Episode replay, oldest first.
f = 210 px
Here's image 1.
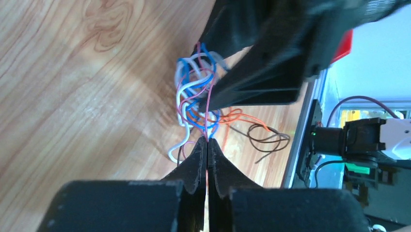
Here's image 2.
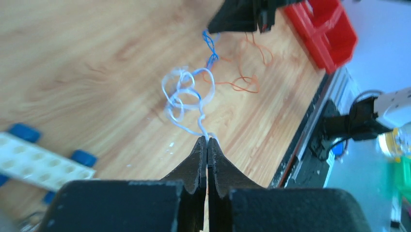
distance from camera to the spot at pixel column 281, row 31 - 557 mm
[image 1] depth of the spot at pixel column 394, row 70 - 598 mm
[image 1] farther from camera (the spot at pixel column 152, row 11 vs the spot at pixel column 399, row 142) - the spot at pixel column 399, row 142
